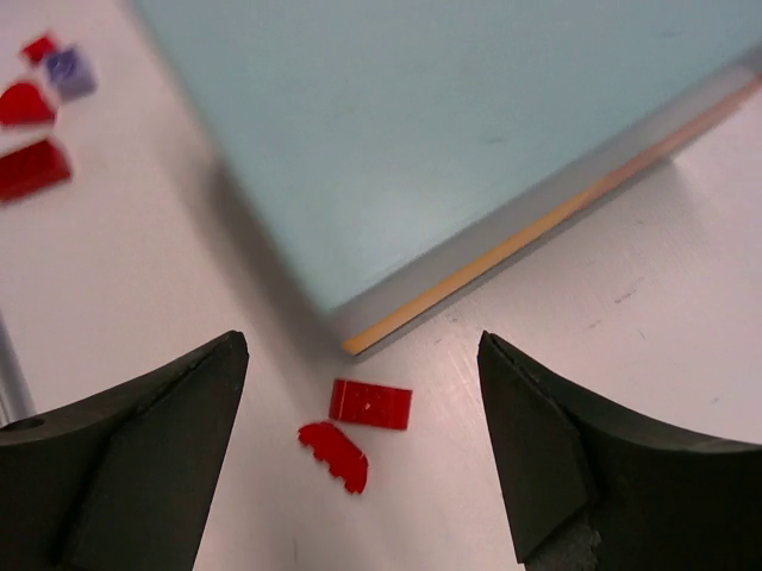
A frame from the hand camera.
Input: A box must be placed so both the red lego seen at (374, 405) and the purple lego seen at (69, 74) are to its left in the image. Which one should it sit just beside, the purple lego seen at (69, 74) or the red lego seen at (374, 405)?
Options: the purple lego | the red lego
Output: the red lego
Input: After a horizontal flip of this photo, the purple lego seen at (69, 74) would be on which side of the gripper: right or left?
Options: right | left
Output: right
